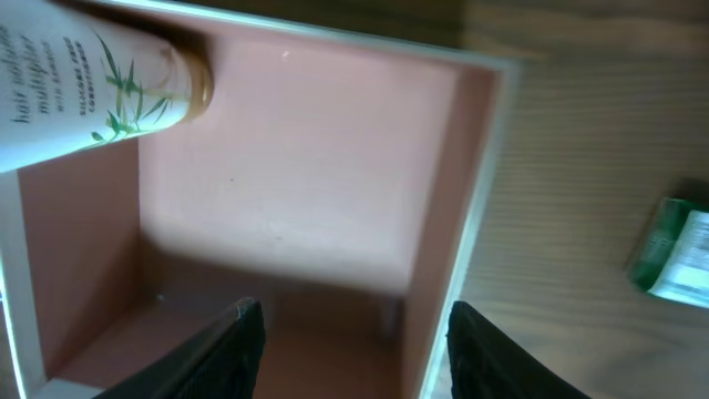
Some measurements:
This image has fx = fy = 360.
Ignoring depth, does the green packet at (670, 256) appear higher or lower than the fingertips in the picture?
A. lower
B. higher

B.

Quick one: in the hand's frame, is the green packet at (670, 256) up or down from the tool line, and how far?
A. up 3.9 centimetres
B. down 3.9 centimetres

B.

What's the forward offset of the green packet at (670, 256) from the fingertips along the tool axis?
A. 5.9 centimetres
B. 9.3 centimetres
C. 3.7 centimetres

B.

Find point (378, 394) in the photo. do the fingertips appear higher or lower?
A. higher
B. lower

A.

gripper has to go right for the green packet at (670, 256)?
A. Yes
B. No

A.

